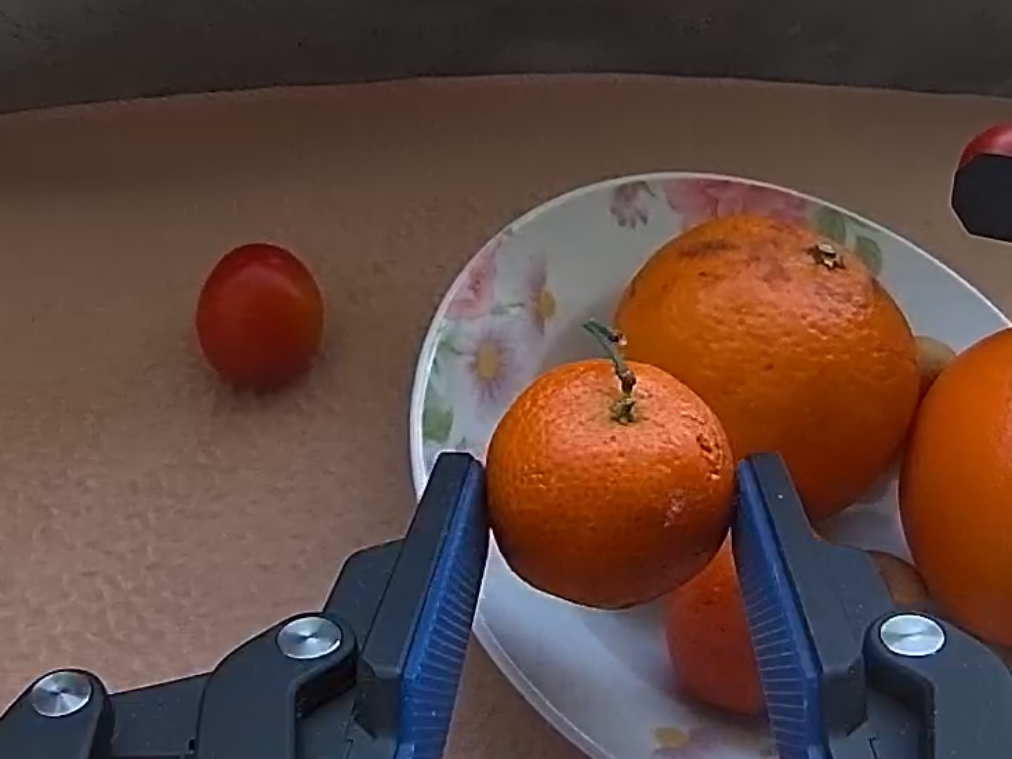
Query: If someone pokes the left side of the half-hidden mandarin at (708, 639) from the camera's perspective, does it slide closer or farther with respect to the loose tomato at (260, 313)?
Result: Farther
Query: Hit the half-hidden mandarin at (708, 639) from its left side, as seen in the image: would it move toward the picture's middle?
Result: No
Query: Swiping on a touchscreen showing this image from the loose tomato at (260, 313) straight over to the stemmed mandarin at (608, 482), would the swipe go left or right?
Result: Right
